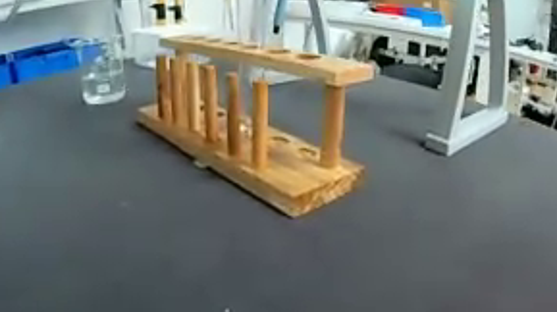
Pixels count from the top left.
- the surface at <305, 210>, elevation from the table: 0mm
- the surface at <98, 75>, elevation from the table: 36mm
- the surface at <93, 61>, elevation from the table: 56mm
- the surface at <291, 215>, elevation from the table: 0mm
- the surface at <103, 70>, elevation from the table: 42mm
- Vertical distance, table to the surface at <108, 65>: 47mm
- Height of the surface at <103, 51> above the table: 67mm
